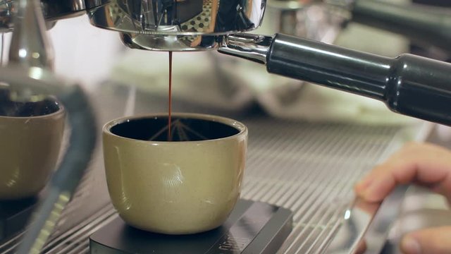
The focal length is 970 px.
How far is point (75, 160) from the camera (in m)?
0.487
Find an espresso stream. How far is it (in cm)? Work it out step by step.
Position in the image: (170, 97)
Edges: (169, 140), (170, 51)
Size in the image = √((170 - 169)² + (140 - 51)²) = 89 px
Real size ≈ 5.2 cm
Depth = focal length × real size / size in the image = 970 × 5.2 / 89 = 56.7 cm
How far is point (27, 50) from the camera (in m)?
0.475
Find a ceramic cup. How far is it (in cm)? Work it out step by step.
Position in the image: (175, 170)
Edges: (106, 171), (244, 168)
Size in the image = √((244 - 106)² + (171 - 168)²) = 138 px
Real size ≈ 7.6 cm
Depth = focal length × real size / size in the image = 970 × 7.6 / 138 = 53.4 cm
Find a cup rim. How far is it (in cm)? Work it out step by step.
Position in the image: (191, 115)
Edges: (102, 128), (246, 126)
Size in the image = √((246 - 102)² + (128 - 126)²) = 144 px
Real size ≈ 8.3 cm
Depth = focal length × real size / size in the image = 970 × 8.3 / 144 = 55.9 cm
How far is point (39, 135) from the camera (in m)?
0.560
